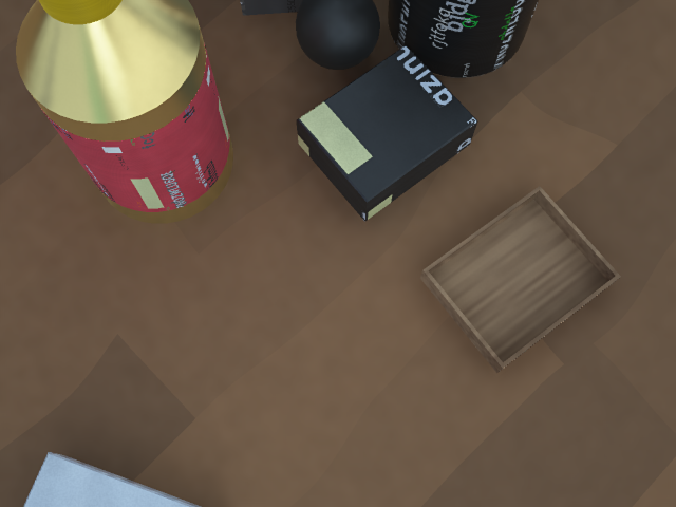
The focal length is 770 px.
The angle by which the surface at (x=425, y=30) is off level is 90 degrees.
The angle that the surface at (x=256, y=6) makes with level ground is 90 degrees.
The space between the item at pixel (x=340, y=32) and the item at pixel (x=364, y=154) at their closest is 1 centimetre.
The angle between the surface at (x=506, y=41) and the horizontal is 90 degrees.
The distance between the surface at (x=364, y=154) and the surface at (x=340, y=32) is 6 centimetres.
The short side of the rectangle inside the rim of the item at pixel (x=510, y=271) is 5 centimetres.
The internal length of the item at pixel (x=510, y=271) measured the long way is 7 centimetres.
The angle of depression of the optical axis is 71 degrees.
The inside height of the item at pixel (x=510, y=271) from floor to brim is 1 centimetre.
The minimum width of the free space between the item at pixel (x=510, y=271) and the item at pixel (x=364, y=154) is 4 centimetres.
